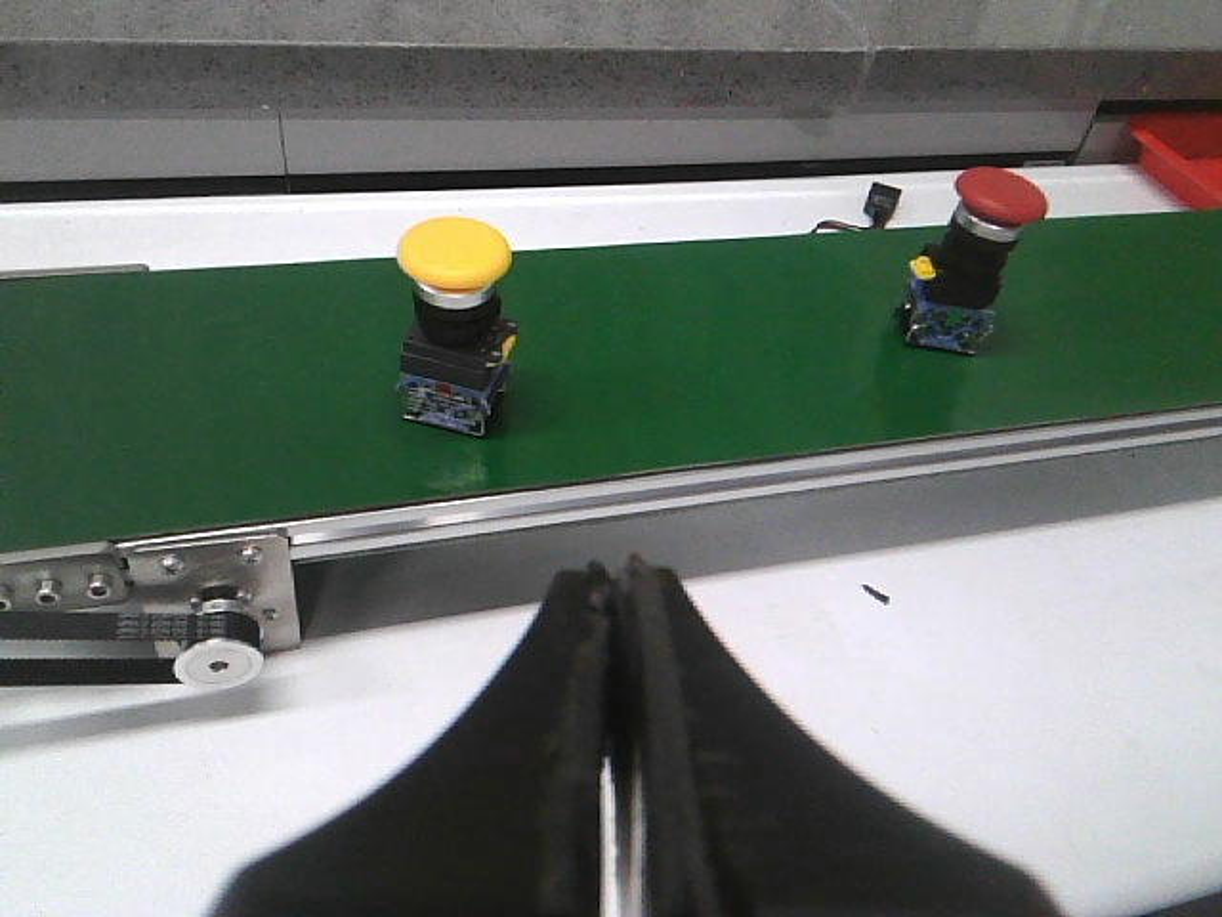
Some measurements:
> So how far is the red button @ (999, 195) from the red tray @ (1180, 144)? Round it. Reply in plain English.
As the crow flies, the red button @ (999, 195) to the red tray @ (1180, 144) is 19 in.
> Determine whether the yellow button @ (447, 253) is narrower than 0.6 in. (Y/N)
N
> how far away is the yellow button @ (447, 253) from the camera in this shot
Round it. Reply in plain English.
The distance between the lens and the yellow button @ (447, 253) is 12 in.
